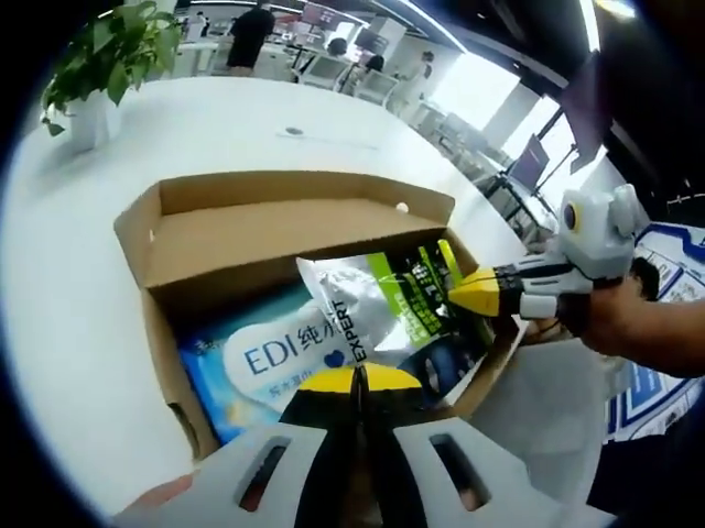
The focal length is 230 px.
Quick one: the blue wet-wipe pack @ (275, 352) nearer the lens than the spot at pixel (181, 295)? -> no
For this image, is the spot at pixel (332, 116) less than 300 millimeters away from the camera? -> no
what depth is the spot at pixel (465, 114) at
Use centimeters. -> I'd say 378.1 centimeters.
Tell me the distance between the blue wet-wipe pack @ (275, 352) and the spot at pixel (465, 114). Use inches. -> Looks like 208.3 inches.
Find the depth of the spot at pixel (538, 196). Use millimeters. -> It's about 1439 millimeters away.
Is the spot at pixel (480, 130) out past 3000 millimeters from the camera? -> yes
